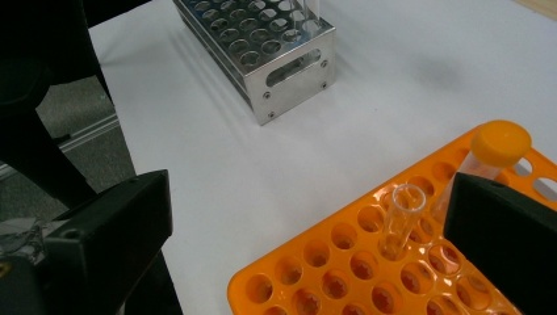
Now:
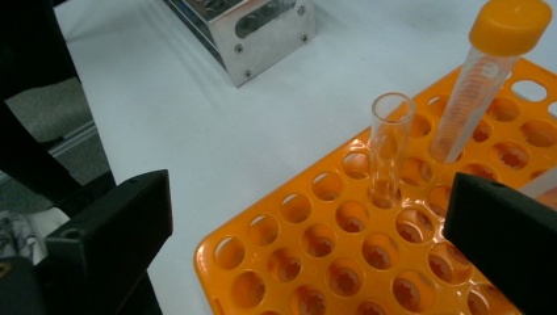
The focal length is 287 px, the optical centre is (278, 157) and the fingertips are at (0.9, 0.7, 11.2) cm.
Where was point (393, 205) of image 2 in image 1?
[399, 258]
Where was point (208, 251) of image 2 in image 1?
[240, 285]
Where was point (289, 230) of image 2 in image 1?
[310, 273]
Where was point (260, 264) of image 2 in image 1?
[286, 301]
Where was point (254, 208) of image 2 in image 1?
[280, 250]
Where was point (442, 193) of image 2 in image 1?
[440, 249]
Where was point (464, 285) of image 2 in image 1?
out of view
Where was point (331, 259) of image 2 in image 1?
[346, 301]
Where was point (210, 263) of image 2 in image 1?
[242, 296]
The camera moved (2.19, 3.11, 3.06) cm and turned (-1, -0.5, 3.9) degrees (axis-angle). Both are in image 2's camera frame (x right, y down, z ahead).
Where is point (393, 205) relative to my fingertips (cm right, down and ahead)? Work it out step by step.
In image 1: (399, 258)
Lens distortion: small
Corrected for the turn = (399, 258) rotated by (1, 0.5, -3.9) degrees = (408, 244)
Shift in y = 244 - 205 = 39 px
Pixels from centre = 244 - 157 = 87 px
Depth = (focal length · move down - pixels from centre · move ahead) / shift = (287 · 3.11 - 87 · 3.06) / 39 = (892.57 - 266.22) / 39 = 626.35 / 39 = 16.1 cm
Right of the camera = (x - centre x) · depth / focal length = (393 - 278) · 16.1 / 287 = 6.5 cm
Down from the camera = (y - centre y) · depth / focal length = (205 - 157) · 16.1 / 287 = 2.7 cm
Offset = (right, down, depth) - fingertips = (6.5, 2.7, 16.1) - (0.9, 0.7, 11.2) = (5.6, 2.0, 4.9) cm
If I closed now, would that point be between the fingertips? no
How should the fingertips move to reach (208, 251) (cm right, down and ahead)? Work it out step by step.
In image 1: (240, 285)
Lens distortion: small
Corrected for the turn = (240, 285) rotated by (1, 0.5, -3.9) degrees = (251, 281)
Shift in x = 251 - 208 = 43 px
Pixels from centre = 251 - 278 = -27 px
Depth = (focal length · move right - pixels from centre · move ahead) / shift = (287 · 2.19 - (-27) · 3.06) / 43 = (628.53 - (-82.62)) / 43 = 711.15 / 43 = 16.5 cm
Right of the camera = (x - centre x) · depth / focal length = (208 - 278) · 16.5 / 287 = -4.0 cm
Down from the camera = (y - centre y) · depth / focal length = (251 - 157) · 16.5 / 287 = 5.4 cm
Offset = (right, down, depth) - fingertips = (-4.0, 5.4, 16.5) - (0.9, 0.7, 11.2) = (-4.9, 4.7, 5.3) cm
If I closed now, would that point be between the fingertips? no
